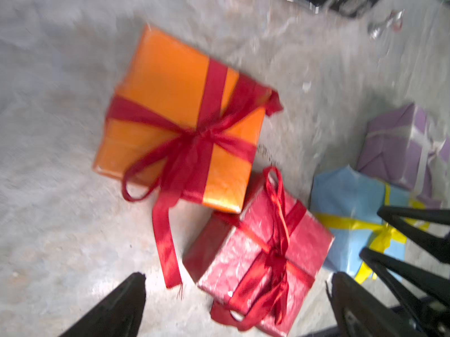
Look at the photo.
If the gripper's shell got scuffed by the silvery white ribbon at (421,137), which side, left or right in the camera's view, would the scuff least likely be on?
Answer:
left
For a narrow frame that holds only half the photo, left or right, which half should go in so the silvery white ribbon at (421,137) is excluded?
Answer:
left
